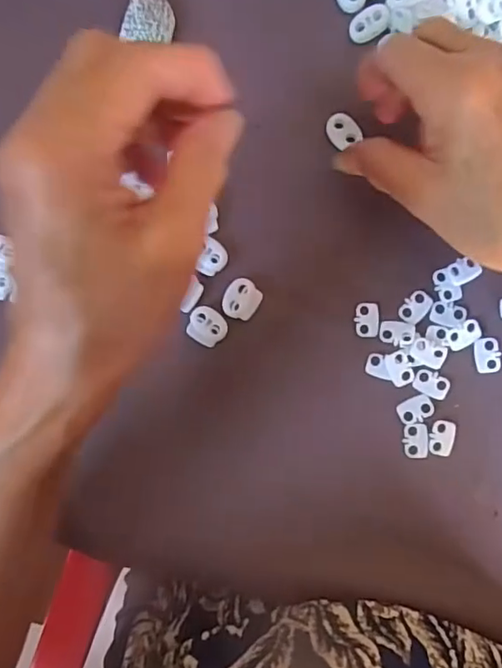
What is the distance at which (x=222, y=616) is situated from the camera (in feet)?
0.980

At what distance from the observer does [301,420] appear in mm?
295

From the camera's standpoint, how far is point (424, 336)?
0.285m

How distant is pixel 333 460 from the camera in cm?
29.1

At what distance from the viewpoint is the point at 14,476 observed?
18.6 centimetres

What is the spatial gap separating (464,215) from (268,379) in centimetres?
13.3

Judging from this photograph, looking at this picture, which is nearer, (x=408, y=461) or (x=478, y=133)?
(x=478, y=133)

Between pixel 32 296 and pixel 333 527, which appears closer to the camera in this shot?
pixel 32 296

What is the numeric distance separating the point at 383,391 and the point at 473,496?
0.073 metres

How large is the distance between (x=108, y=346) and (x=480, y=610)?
23.7cm

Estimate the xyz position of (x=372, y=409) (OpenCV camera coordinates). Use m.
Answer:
(0.066, 0.041, 0.288)

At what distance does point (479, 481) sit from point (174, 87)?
0.243 metres

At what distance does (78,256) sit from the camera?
16.4cm

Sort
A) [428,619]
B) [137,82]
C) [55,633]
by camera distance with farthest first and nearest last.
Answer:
[55,633], [428,619], [137,82]

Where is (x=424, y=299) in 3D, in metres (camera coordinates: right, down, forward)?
(0.094, -0.019, 0.286)

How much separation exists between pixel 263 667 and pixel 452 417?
154 mm

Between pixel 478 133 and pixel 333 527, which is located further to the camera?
pixel 333 527

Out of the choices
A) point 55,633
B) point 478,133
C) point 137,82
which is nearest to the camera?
point 137,82

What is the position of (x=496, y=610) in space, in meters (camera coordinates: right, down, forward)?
(0.126, 0.142, 0.271)

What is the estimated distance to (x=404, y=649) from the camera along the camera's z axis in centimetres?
23.1

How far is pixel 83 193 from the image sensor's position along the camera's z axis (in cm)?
15.9

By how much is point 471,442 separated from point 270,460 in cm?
10.9

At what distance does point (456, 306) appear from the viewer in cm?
28.5
